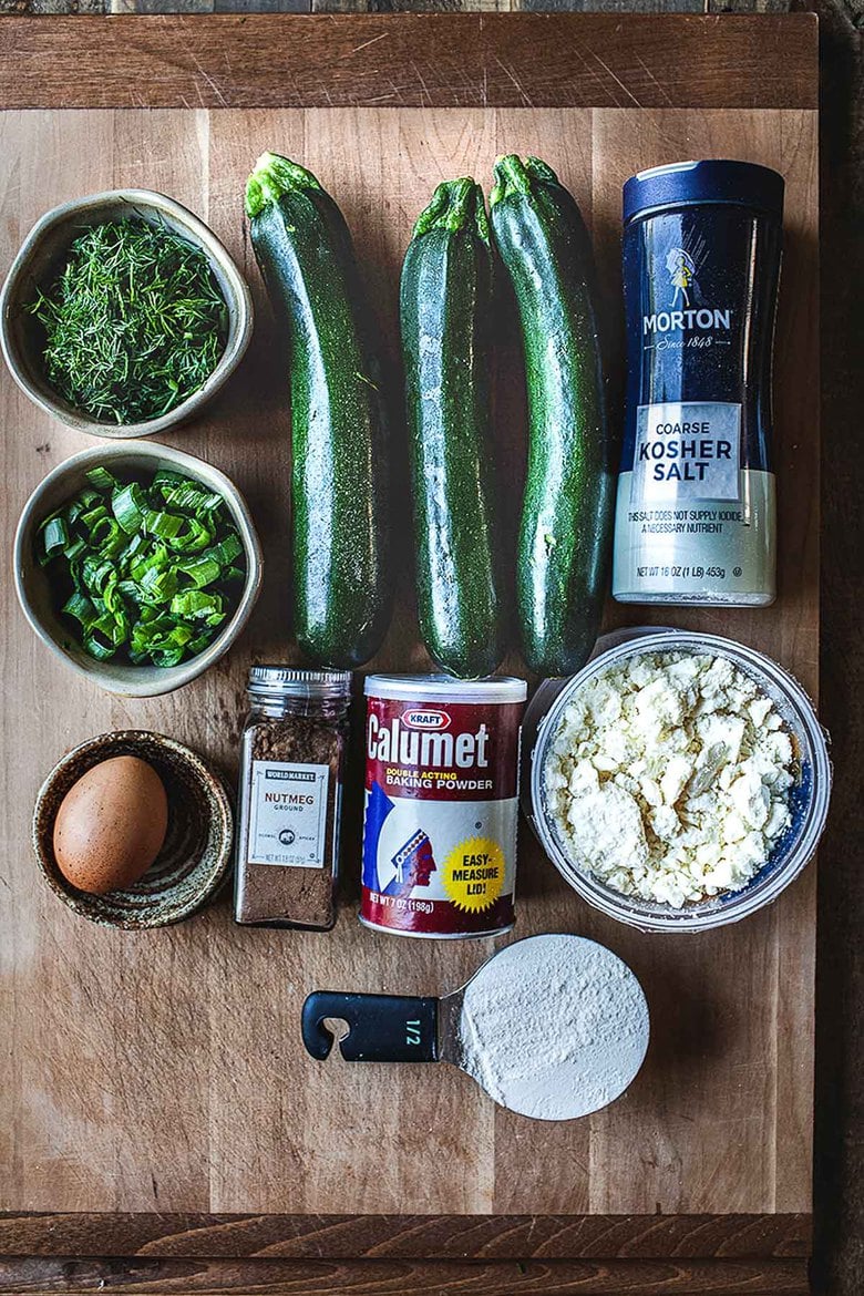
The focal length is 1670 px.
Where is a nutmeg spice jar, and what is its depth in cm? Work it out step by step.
Position in the image: (291, 795)
Edge pixels: (281, 925), (299, 671)
Apparent size = √((299 − 281)² + (925 − 671)²) = 255 px
Actual size ≈ 10.3 cm
Depth = focal length × actual size / apparent size = 1670 × 10.3 / 255 = 67.5 cm
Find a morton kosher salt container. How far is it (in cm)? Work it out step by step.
Position in the image: (698, 387)
Edge pixels: (690, 600), (710, 161)
Apparent size = √((710 − 690)² + (600 − 161)²) = 439 px
Actual size ≈ 17.5 cm
Depth = focal length × actual size / apparent size = 1670 × 17.5 / 439 = 66.6 cm
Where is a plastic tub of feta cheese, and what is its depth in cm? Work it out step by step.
Position in the image: (713, 778)
Edge pixels: (525, 768), (828, 801)
Apparent size = √((828 − 525)² + (801 − 768)²) = 305 px
Actual size ≈ 12.4 cm
Depth = focal length × actual size / apparent size = 1670 × 12.4 / 305 = 67.9 cm
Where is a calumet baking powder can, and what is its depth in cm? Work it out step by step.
Position in the image: (441, 805)
Edge pixels: (435, 935), (445, 676)
Apparent size = √((445 − 435)² + (935 − 676)²) = 259 px
Actual size ≈ 10.3 cm
Depth = focal length × actual size / apparent size = 1670 × 10.3 / 259 = 66.4 cm
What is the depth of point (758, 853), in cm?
67.0
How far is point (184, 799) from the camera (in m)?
0.700
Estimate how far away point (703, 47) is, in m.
0.702
